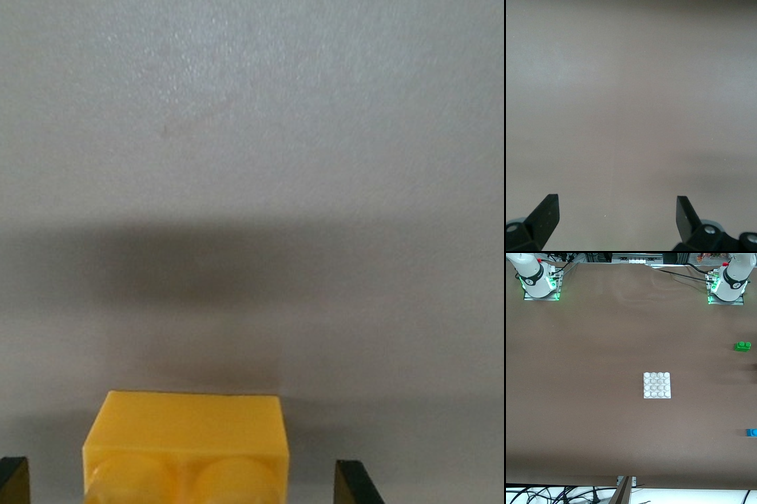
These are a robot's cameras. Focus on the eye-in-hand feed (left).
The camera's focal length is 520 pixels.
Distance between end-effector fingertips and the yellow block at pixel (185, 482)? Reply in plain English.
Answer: The gap between the jaw tips and the yellow block at pixel (185, 482) is about 1.3 cm.
